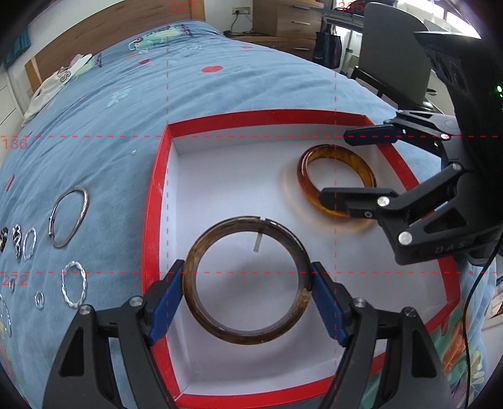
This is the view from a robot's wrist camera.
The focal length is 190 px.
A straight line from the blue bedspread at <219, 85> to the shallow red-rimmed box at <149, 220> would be 9.8 inches long.
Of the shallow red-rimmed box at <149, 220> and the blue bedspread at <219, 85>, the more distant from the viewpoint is the blue bedspread.
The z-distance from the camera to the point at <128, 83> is 12.4 inches.
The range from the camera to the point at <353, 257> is 4.9 inches.
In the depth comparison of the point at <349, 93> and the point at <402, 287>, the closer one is the point at <402, 287>.
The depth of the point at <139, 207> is 5.2 inches.
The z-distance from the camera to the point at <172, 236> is 4.9 inches.
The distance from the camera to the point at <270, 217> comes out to 5.5 inches.
